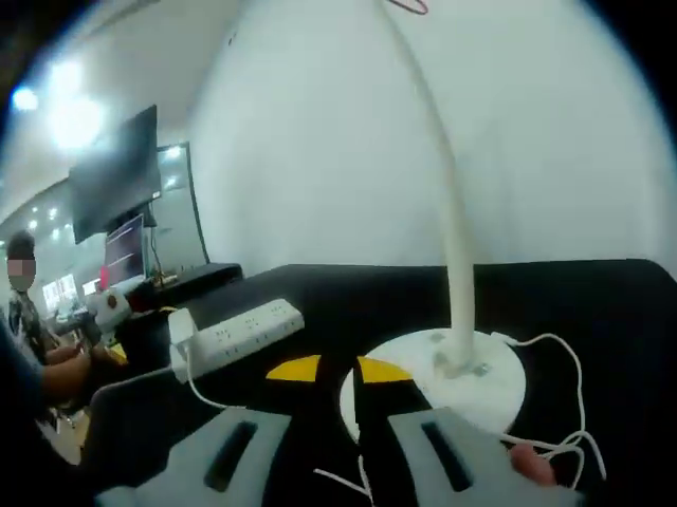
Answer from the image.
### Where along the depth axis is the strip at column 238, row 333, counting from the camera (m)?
0.266 m.

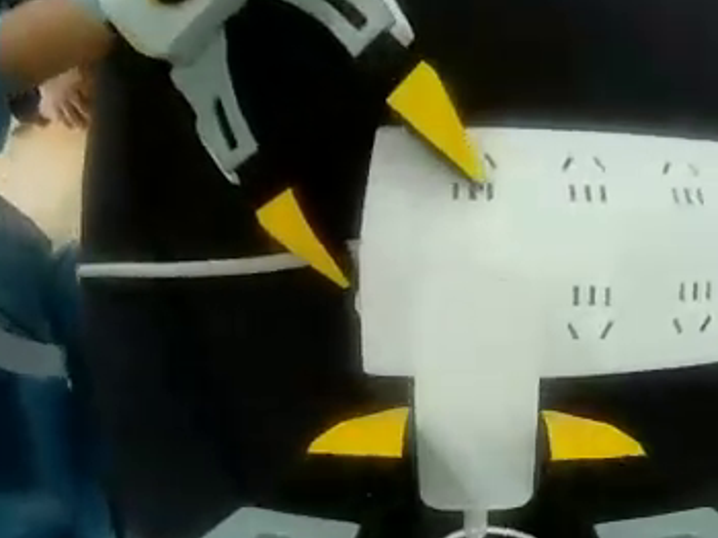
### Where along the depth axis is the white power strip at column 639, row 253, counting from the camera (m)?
0.142 m.

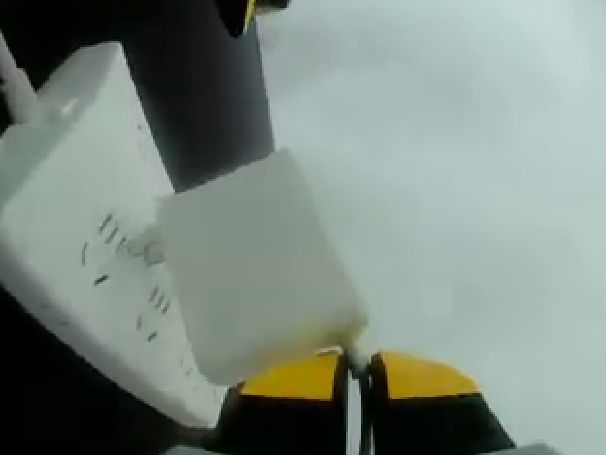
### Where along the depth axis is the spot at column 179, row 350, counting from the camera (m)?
0.194 m.

